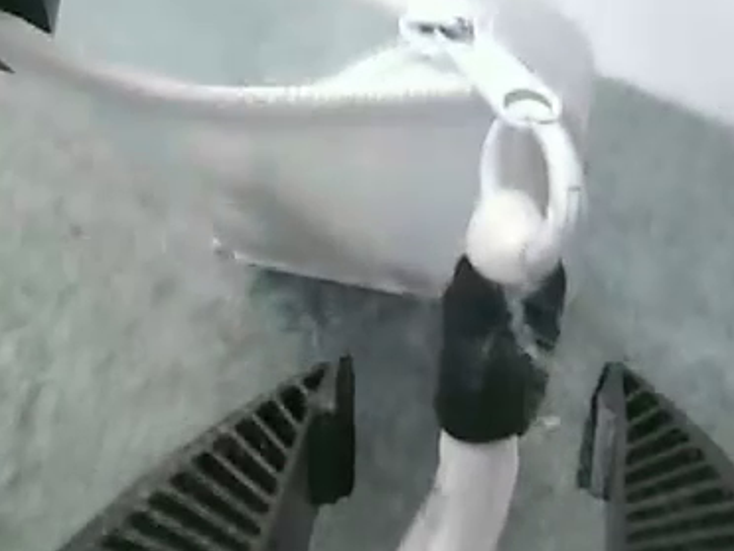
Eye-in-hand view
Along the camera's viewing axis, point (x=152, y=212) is 35.2 cm out.
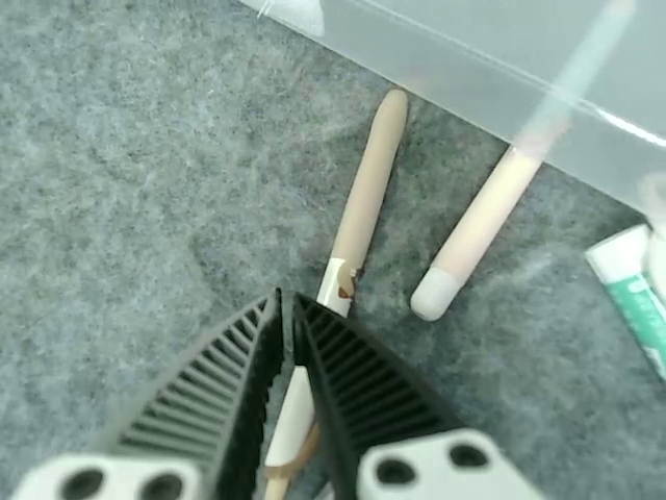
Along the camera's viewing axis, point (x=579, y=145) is 15.9 cm out.
